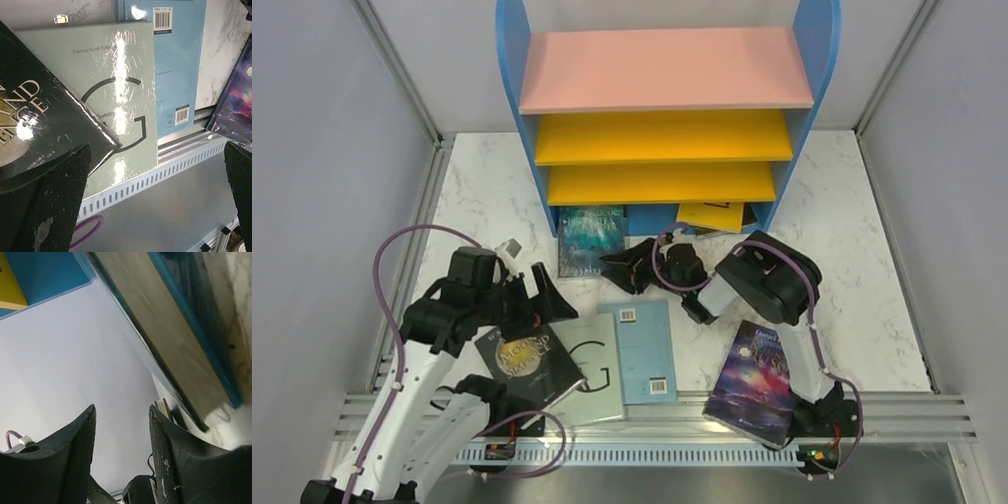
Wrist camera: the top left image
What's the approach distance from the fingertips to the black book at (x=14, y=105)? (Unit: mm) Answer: 52 mm
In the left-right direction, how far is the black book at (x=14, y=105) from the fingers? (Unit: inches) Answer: 5.0 in to the left
